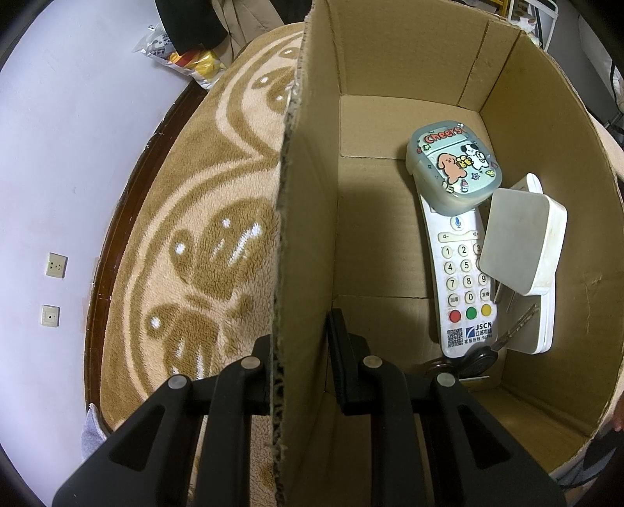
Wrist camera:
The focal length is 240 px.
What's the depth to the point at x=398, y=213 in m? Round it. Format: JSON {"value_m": 0.15}
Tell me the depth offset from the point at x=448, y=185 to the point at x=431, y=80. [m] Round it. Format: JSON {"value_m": 0.03}
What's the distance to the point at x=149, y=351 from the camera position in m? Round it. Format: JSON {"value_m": 0.19}
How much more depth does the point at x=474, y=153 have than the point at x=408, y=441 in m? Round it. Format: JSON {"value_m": 0.07}
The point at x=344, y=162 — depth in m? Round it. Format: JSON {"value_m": 0.16}
